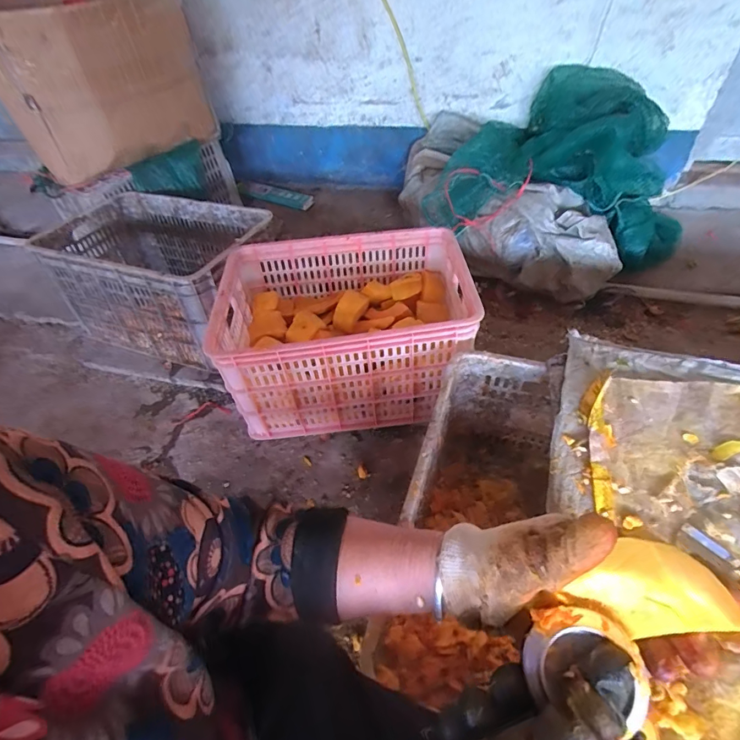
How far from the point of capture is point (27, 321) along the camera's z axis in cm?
132.9

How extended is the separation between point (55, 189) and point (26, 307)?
0.403 metres

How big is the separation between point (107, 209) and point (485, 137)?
1084 mm

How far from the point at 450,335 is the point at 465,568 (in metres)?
0.531

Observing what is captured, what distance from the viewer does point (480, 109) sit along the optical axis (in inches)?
52.06

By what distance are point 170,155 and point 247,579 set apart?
53.53 inches

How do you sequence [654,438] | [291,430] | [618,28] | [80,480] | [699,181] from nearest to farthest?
[80,480]
[654,438]
[291,430]
[618,28]
[699,181]

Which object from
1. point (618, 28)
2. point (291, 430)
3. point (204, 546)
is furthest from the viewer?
point (618, 28)

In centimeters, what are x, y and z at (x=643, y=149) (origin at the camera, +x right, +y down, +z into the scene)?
(75.9, -61.2, 116.3)

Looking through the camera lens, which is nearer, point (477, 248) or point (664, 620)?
point (664, 620)

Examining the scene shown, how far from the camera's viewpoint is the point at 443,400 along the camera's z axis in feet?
2.267

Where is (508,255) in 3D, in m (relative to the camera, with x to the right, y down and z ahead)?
(0.394, -0.328, 1.196)

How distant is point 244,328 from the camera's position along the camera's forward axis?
964 millimetres

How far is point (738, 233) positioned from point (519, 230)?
29.14 inches

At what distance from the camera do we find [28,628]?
0.170 metres

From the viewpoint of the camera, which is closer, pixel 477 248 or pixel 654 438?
pixel 654 438

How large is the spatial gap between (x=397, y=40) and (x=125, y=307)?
1.072 meters

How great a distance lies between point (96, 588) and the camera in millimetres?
187

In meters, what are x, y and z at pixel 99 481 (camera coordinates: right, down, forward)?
(-0.148, 0.061, 0.229)

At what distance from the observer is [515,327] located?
1195 millimetres

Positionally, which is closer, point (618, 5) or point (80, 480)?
point (80, 480)

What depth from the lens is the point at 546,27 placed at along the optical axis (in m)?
1.122

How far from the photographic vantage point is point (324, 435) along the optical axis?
1008 mm
